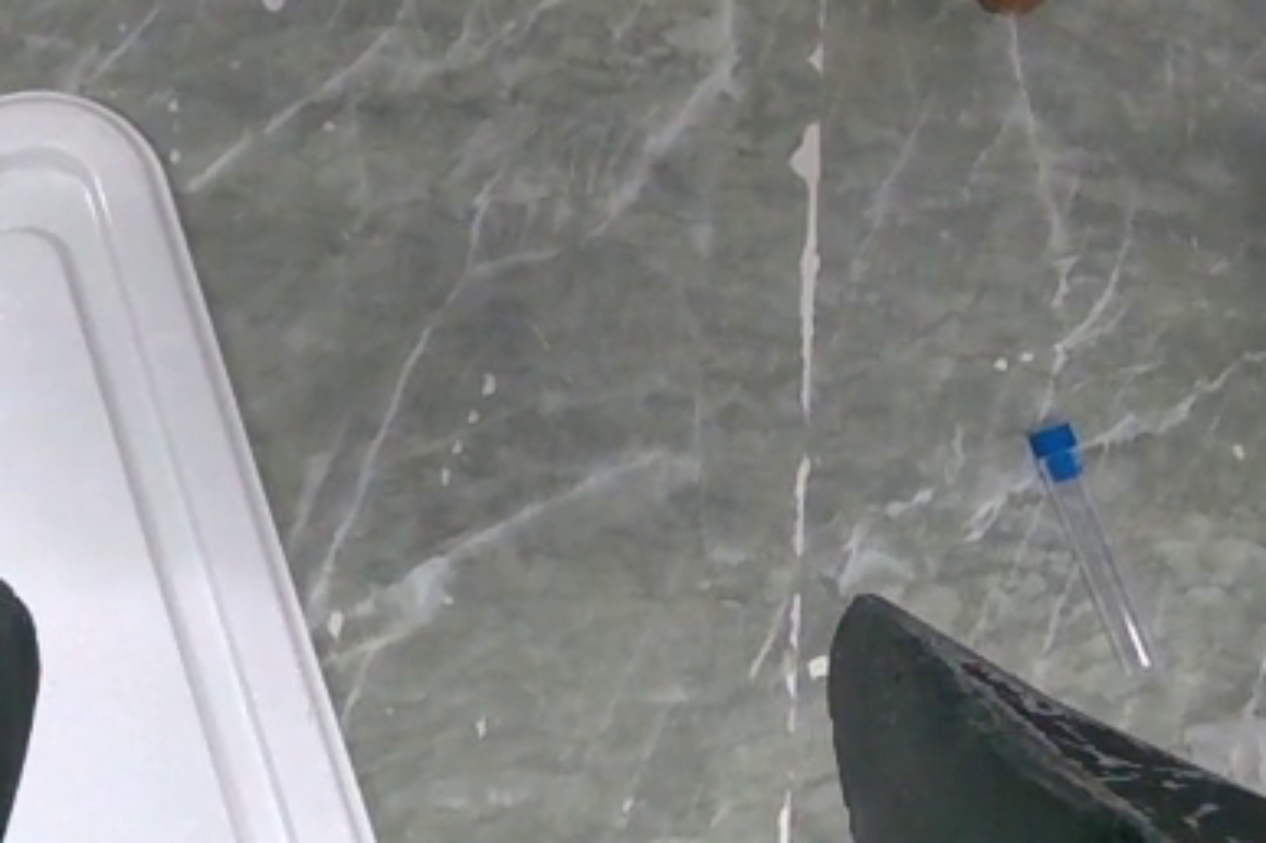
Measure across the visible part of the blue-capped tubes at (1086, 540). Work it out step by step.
True size ~ 8.2 cm
Edge pixels: (1046, 425), (1132, 669)
Size in pixels = sqrt((1132 - 1046)**2 + (669 - 425)**2) = 259 px
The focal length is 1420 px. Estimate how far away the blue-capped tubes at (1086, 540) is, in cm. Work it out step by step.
Depth = focal length * true size / size in pixels = 1420 * 8.2 / 259 = 45.0 cm
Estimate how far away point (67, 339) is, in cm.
37.3
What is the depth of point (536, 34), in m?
0.445
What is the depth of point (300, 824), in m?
0.362
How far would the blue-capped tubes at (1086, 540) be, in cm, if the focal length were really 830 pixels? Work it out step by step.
Depth = focal length * true size / size in pixels = 830 * 8.2 / 259 = 26.3 cm
